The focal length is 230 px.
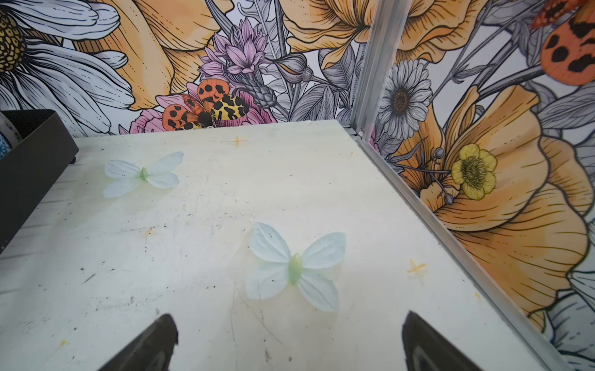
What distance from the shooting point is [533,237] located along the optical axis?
0.247 meters

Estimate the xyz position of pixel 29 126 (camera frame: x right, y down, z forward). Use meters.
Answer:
(-0.329, -0.068, 0.270)

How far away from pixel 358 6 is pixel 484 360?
0.454m

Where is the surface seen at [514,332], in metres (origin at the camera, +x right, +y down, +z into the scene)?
(0.186, 0.118, 0.199)

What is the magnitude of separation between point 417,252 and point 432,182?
154 millimetres

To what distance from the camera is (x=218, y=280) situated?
0.676 ft

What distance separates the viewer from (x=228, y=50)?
37.1 cm

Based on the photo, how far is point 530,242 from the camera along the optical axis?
0.250 metres

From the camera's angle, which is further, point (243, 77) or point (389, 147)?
point (389, 147)

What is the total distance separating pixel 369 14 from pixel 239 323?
464 millimetres

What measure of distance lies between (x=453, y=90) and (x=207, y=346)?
0.389 meters

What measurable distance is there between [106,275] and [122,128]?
0.287 metres

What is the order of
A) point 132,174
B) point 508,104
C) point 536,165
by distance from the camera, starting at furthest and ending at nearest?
point 132,174, point 508,104, point 536,165

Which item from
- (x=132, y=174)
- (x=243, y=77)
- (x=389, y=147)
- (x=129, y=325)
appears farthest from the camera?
(x=389, y=147)

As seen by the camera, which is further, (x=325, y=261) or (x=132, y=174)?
(x=132, y=174)

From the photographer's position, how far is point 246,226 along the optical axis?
25.6 cm

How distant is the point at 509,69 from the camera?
258 mm

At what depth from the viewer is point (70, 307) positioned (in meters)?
0.177

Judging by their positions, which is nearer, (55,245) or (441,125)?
(55,245)

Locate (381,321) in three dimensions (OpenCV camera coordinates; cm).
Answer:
(7.1, 10.9, 19.4)

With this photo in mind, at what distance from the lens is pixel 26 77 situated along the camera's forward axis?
1.037 ft

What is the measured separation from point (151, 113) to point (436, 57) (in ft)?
1.487

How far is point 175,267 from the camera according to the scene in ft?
0.693
